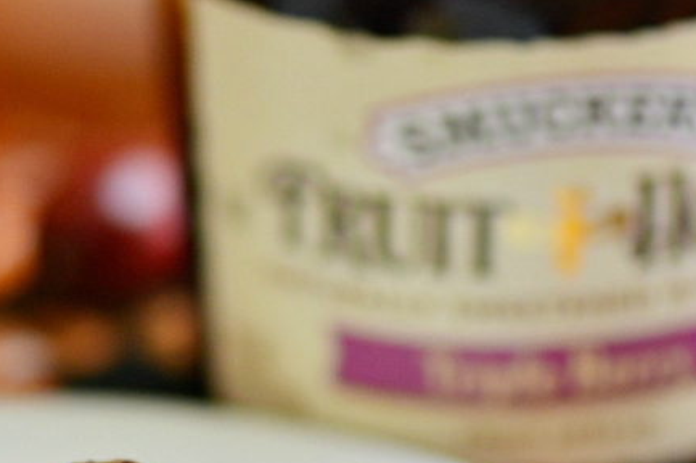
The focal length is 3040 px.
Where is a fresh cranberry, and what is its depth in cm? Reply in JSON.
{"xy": [118, 224], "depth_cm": 35.9}
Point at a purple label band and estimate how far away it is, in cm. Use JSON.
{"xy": [545, 367], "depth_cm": 30.6}
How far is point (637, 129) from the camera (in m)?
0.29
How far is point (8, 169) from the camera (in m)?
0.39
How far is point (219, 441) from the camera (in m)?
0.31
